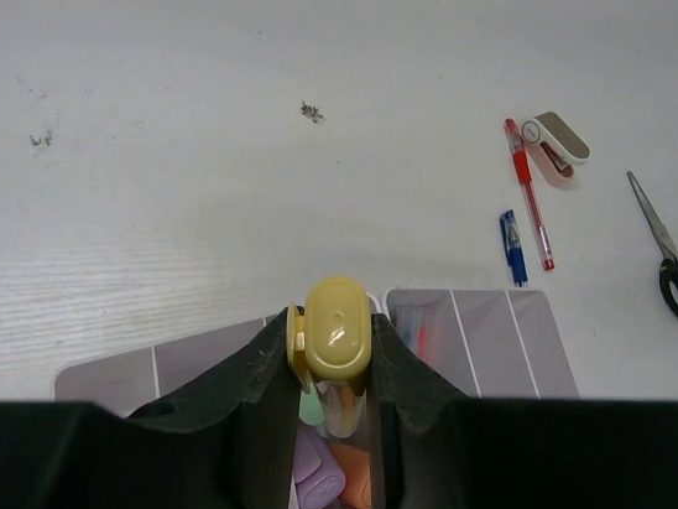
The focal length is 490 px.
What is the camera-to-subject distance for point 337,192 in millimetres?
383

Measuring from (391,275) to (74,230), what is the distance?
22.2cm

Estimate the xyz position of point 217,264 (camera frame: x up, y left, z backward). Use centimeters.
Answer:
(-0.7, 8.4, -33.8)

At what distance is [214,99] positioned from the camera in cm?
38.5

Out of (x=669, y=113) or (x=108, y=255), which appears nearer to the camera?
(x=108, y=255)

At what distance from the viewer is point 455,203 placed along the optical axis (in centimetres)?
40.9

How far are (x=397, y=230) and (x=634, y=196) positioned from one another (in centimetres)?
26.2

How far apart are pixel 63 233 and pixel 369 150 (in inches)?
9.24

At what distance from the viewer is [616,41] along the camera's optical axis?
551 millimetres

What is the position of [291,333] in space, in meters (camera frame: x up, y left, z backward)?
(-0.020, 0.012, -0.119)

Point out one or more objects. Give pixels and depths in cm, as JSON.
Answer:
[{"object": "yellow marker", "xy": [338, 317], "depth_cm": 10.0}, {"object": "white containers", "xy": [486, 336], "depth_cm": 30.2}, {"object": "purple marker", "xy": [309, 482], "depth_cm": 20.1}]

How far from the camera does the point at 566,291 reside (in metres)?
0.406

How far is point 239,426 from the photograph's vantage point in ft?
0.225

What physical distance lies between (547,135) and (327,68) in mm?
203

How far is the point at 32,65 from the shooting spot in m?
0.356

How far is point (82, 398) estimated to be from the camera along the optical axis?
0.253m

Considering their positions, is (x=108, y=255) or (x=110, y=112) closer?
(x=108, y=255)

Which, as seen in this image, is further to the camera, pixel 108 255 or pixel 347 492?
pixel 108 255
